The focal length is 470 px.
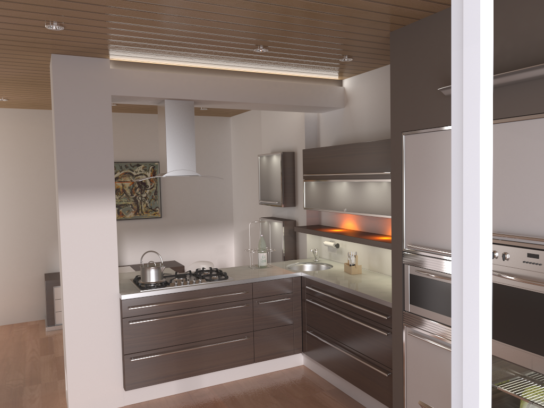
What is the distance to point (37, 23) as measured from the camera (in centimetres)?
272

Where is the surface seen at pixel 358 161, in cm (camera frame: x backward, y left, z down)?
(-387, -71, -35)

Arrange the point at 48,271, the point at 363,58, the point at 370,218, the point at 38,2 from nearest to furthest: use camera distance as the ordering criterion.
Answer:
the point at 38,2 < the point at 363,58 < the point at 370,218 < the point at 48,271

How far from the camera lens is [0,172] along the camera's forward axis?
5817mm

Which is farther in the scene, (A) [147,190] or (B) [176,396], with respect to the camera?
(A) [147,190]

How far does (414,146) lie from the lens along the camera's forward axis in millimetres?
2913

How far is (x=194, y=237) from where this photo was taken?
22.9ft

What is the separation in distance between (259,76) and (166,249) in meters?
3.48

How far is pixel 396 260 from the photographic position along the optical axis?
122 inches

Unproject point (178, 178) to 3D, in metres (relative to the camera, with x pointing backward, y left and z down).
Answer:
(-6.83, 1.35, -0.37)

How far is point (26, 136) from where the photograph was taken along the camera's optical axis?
19.5ft

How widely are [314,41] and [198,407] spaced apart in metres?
2.87

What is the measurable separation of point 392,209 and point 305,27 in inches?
50.7

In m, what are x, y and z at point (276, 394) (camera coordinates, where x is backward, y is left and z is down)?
(-3.86, -0.04, 1.56)

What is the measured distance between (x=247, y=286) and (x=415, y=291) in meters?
1.58

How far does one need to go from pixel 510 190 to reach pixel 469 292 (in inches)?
80.8

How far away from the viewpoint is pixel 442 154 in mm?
2718

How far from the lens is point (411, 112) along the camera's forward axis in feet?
9.54

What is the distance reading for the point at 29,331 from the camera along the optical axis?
5643 mm

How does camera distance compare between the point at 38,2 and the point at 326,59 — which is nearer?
the point at 38,2

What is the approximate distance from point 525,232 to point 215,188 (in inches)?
207

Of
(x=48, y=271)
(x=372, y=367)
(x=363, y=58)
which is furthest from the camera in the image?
(x=48, y=271)

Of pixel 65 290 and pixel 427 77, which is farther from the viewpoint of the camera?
pixel 65 290
